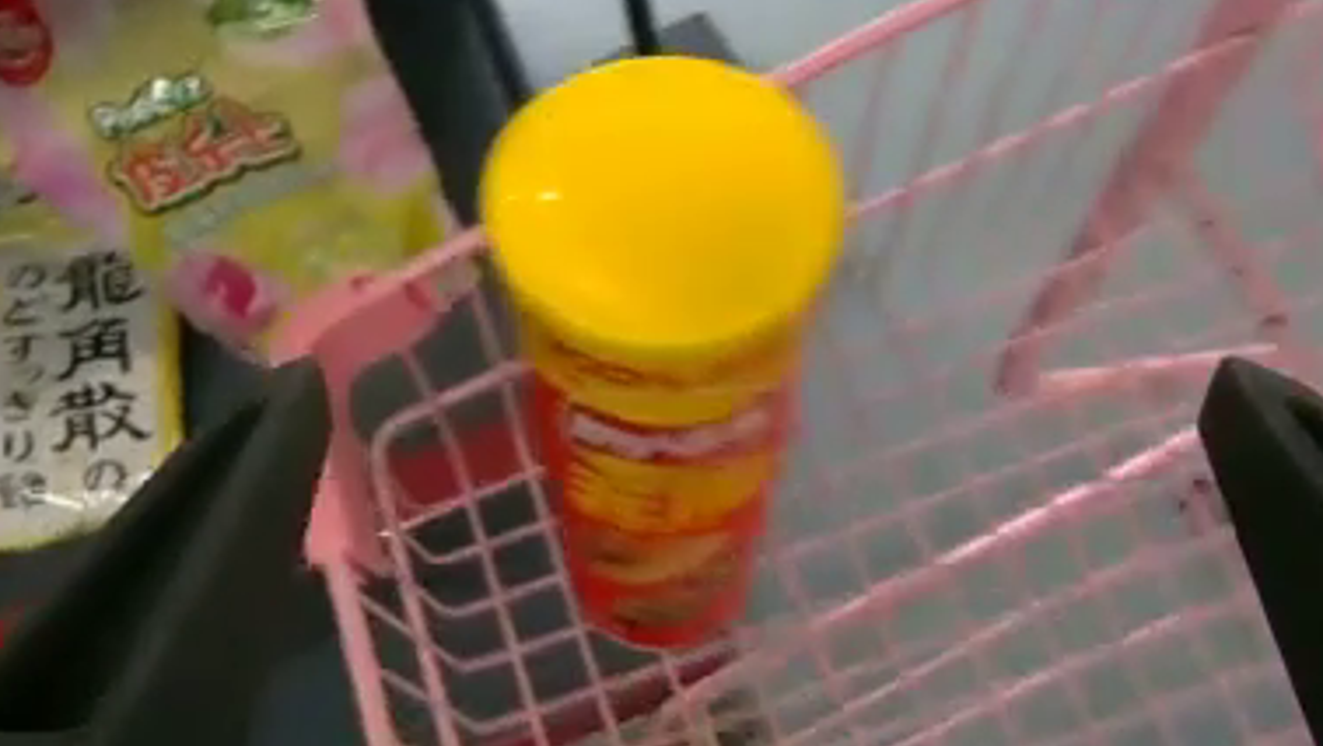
Find the true width of the yellow lid. Round it. Spell it out.
Answer:
Seven centimetres
